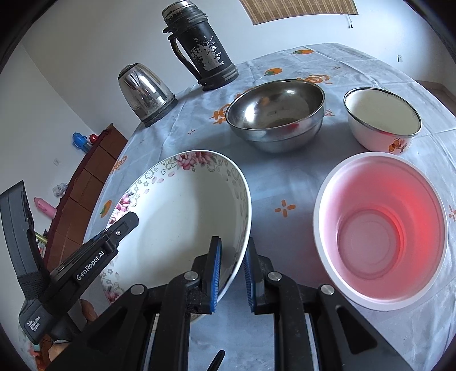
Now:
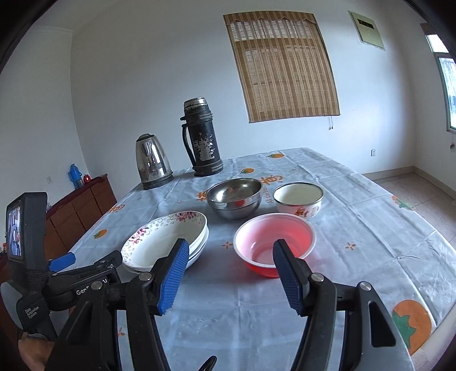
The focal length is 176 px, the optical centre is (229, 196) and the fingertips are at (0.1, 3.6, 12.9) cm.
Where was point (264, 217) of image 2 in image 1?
[354, 162]
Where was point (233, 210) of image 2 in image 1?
[282, 141]
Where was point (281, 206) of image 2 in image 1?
[363, 130]
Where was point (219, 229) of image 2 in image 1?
[262, 173]
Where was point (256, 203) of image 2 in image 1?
[318, 125]
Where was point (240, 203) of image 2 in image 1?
[291, 129]
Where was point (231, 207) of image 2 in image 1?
[277, 137]
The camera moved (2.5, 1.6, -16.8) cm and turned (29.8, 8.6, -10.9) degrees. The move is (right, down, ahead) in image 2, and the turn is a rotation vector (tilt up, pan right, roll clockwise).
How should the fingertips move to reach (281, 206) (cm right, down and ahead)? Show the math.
Same point in image 1: (363, 130)
Lens distortion: too large to triangulate
Estimated depth ~ 32.5 cm
Right of the camera ~ 9.8 cm
Down from the camera ~ 2.0 cm
Offset = (right, down, depth) - fingertips = (9.8, 2.0, 32.5) - (0.1, 3.6, 12.9) = (9.7, -1.6, 19.6) cm
Is that point where the fingertips would close? no
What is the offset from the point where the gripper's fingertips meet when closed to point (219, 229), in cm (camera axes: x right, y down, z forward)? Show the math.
Same point in image 1: (262, 173)
Lens distortion: small
Without the rotation = (262, 173) rotated by (-29.8, -8.6, 10.9) degrees = (231, 272)
Disparity in y = 272 - 229 = 43 px
Pixels from centre = 272 - 196 = 76 px
Depth = (focal length * move down - pixels from centre * move ahead) / disparity = (176 * 1.6 - 76 * (-16.8)) / 43 = (281.6 - (-1276.8)) / 43 = 1558.4 / 43 = 36.2 cm
Right of the camera = (x - centre x) * depth / focal length = (219 - 229) * 36.2 / 176 = -2.1 cm
Down from the camera = (y - centre y) * depth / focal length = (229 - 196) * 36.2 / 176 = 6.8 cm
Offset = (right, down, depth) - fingertips = (-2.1, 6.8, 36.2) - (0.1, 3.6, 12.9) = (-2.2, 3.2, 23.3) cm
Is that point where the fingertips would close? no
